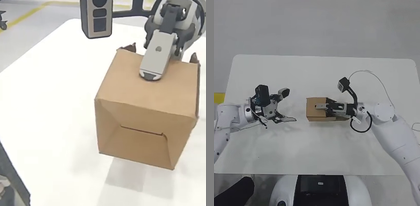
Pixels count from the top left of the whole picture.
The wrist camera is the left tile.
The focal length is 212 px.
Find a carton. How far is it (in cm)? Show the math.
Pixel: (152, 93)
Edge pixels: (94, 99), (198, 119)
Size in the image = sqrt((198 - 94)^2 + (119 - 99)^2) = 106 px
True size ≈ 8.2 cm
Depth = focal length * true size / size in the image = 212 * 8.2 / 106 = 16.4 cm
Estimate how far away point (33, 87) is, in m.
0.421
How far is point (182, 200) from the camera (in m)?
0.264
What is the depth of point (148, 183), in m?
0.281
